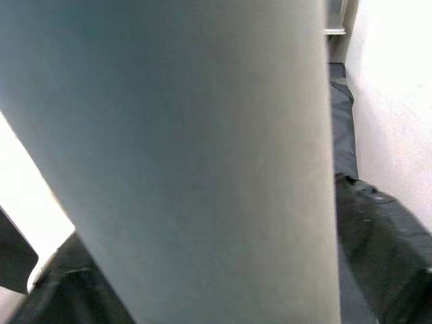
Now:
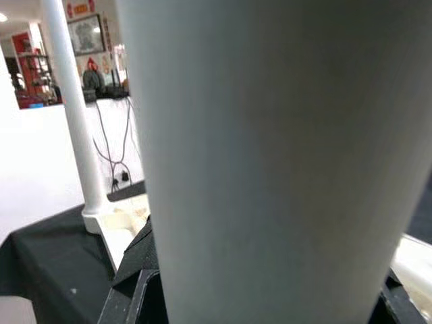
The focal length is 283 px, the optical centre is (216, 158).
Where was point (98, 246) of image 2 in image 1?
out of view
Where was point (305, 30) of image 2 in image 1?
out of view
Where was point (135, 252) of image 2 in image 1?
on the gripper
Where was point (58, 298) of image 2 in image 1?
out of view
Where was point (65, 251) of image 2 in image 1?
out of view
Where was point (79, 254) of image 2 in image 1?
out of view
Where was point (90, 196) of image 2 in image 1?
out of view
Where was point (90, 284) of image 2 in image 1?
out of view
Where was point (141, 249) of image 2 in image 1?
on the gripper
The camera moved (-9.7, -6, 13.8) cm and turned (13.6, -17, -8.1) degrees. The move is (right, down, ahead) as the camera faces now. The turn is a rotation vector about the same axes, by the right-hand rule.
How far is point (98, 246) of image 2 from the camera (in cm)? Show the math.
Match in image 1: out of view, so can't triangulate
Estimated depth ≈ 47.1 cm
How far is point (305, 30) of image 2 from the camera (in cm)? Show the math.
Match in image 1: out of view, so can't triangulate
Estimated depth ≈ 3.7 cm
